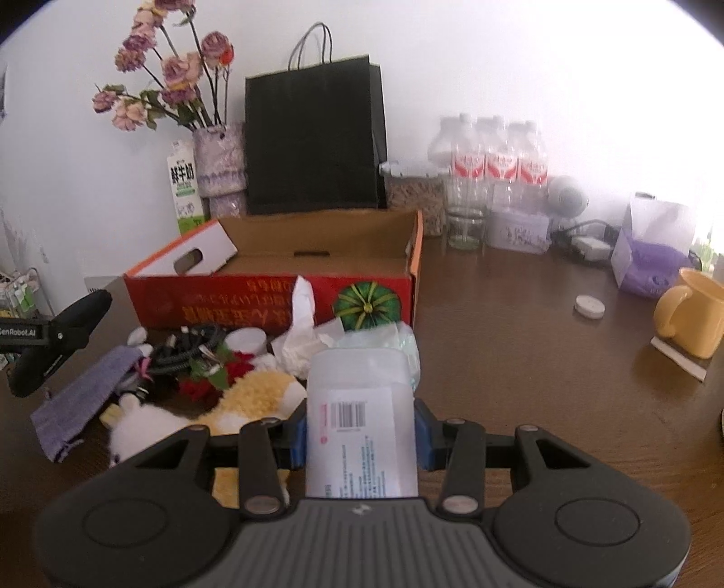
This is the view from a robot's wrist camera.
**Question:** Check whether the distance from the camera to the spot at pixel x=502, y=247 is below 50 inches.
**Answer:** yes

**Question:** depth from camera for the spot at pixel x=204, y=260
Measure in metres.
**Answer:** 0.458 metres

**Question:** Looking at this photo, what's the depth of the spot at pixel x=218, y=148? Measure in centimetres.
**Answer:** 54.9 centimetres

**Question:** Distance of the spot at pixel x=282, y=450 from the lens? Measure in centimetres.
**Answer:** 9.2 centimetres

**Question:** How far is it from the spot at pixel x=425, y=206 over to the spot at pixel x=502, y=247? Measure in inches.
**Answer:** 5.8 inches

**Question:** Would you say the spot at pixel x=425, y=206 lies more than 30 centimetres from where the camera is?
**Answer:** yes

